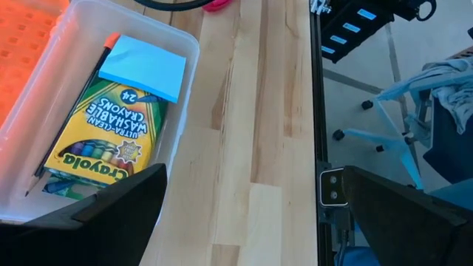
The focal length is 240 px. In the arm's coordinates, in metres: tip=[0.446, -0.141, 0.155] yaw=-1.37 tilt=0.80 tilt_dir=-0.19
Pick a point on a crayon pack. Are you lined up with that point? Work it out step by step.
Crayon pack: at (100, 137)
Spot straight below the gripper: (192, 206)
Offset right in the image ≈ -0.093 m
Offset up in the image ≈ 0.055 m
Image right, in the arm's axes = (cos(yaw), sin(yaw)) = (cos(-1.37), sin(-1.37)) = (0.199, -0.980)
Image up, in the arm's axes = (-sin(yaw), cos(yaw)) = (0.980, 0.199)
Move = offset right × image right + offset up × image up = -0.093 × (0.199, -0.980) + 0.055 × (0.980, 0.199) = (0.035, 0.102) m
New position = tip + move = (0.446, -0.141) + (0.035, 0.102) = (0.481, -0.039) m
Distance to move = √(0.035² + 0.102²) = 0.108 m
Lined up (within 0.02 m)? 0.108 ≥ 0.02, so no
